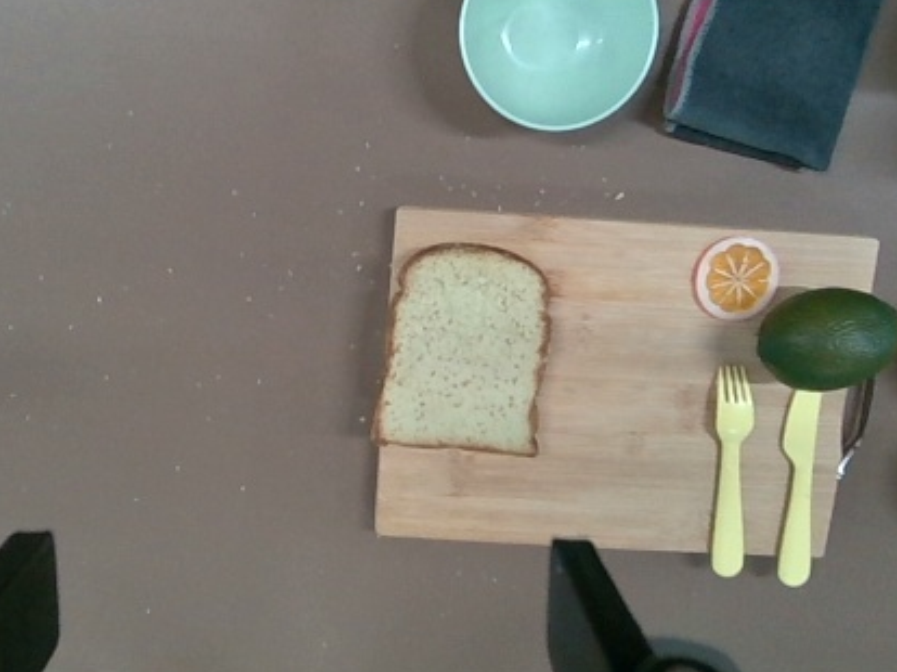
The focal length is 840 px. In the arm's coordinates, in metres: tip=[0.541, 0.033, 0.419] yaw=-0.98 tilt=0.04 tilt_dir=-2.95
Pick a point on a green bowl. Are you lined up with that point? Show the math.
Green bowl: at (560, 11)
Going straight down, the gripper lands at: (353, 245)
Gap right in the picture ≈ 0.135 m
Gap up in the picture ≈ 0.151 m
Picture right, in the arm's axes = (cos(yaw), sin(yaw)) = (cos(-0.98), sin(-0.98)) = (0.557, -0.830)
Picture up, in the arm's axes = (-sin(yaw), cos(yaw)) = (0.830, 0.557)
Move = gap right * picture right + gap up * picture up = 0.135 * (0.557, -0.830) + 0.151 * (0.830, 0.557) = (0.201, -0.028) m
Target = tip + move = (0.541, 0.033) + (0.201, -0.028) = (0.742, 0.005) m
Distance to move = sqrt(0.201^2 + (-0.028)^2) = 0.203 m
Lined up (within 0.02 m)? 0.203 >= 0.02, so no
